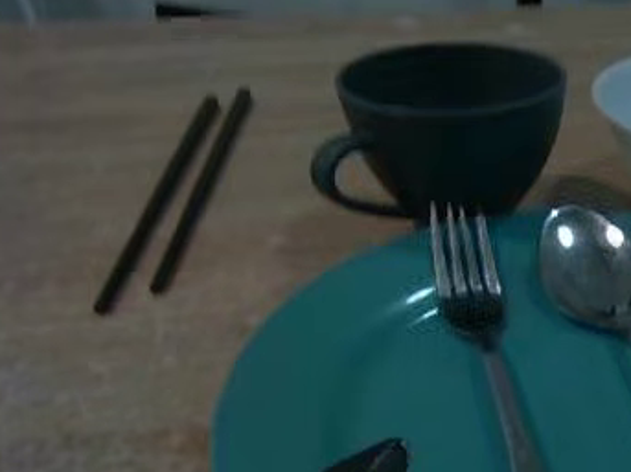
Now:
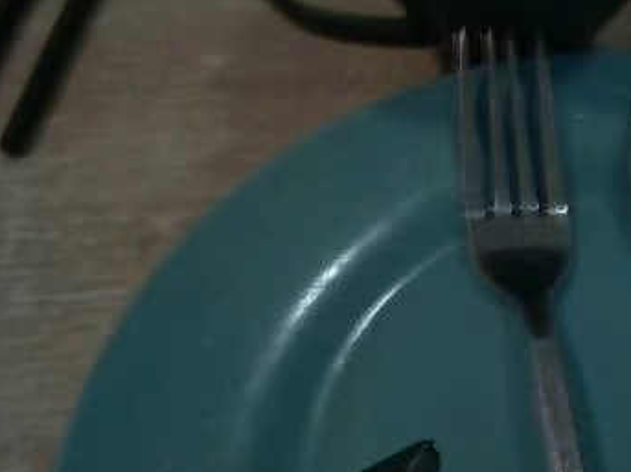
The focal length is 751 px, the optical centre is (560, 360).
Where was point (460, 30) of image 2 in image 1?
[431, 201]
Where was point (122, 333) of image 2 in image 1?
[246, 353]
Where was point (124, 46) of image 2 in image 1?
[219, 235]
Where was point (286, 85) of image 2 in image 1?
[324, 248]
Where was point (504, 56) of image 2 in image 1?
[458, 214]
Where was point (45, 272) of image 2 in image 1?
[182, 348]
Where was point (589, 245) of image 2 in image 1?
[516, 311]
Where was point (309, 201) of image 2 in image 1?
[348, 292]
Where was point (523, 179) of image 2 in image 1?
[474, 275]
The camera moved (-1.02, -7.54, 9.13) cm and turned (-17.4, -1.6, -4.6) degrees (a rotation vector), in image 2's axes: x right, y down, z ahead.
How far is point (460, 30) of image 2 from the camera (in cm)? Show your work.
Same point in image 1: (431, 201)
Lens distortion: small
Corrected for the turn = (431, 201) rotated by (17.4, 1.6, 4.6) degrees = (463, -72)
Disparity in y = -72 - 30 = -102 px
Pixels from centre = -72 - 360 = -432 px
Depth = (focal length × move down - pixels from centre × move ahead) / disparity = (751 × (-7.54) - (-432) × 9.13) / (-102) = (-5662.54 - (-3944.16)) / (-102) = -1718.38 / (-102) = 16.8 cm
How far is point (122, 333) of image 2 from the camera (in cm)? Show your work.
Same point in image 1: (246, 353)
Lens distortion: small
Corrected for the turn = (246, 353) rotated by (17.4, 1.6, 4.6) degrees = (265, 92)
Disparity in y = 92 - 333 = -241 px
Pixels from centre = 92 - 360 = -268 px
Depth = (focal length × move down - pixels from centre × move ahead) / disparity = (751 × (-7.54) - (-268) × 9.13) / (-241) = (-5662.54 - (-2446.84)) / (-241) = -3215.7 / (-241) = 13.3 cm
